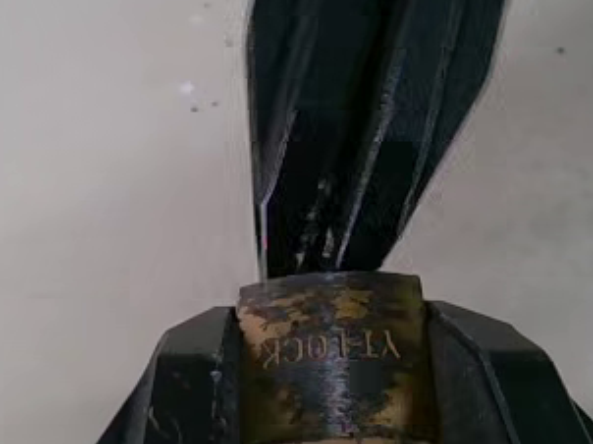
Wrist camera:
[request] the depth at the brass padlock at pixel (x=332, y=388)? Tell me briefly.
[reply] Looks like 0.085 metres.
[request] What's the straight distance from the spot at (x=319, y=209) over to the brass padlock at pixel (x=332, y=388)? Answer in a sentence.
[reply] My estimate is 0.023 metres.
[request] Camera-to-spot at (x=391, y=222) range? Answer in a sentence.
[reply] It's about 0.096 metres away.
[request] The spot at (x=540, y=360) — depth? Tell me briefly.
[reply] Roughly 0.077 metres.
[request] Which lies at a shorter distance from the camera: the spot at (x=215, y=376) or the spot at (x=256, y=8)? Answer in a sentence.
[reply] The spot at (x=215, y=376) sits closer.
[request] distance the spot at (x=399, y=116) and the spot at (x=540, y=360)
Answer in a sentence.
[reply] I get 0.033 metres.
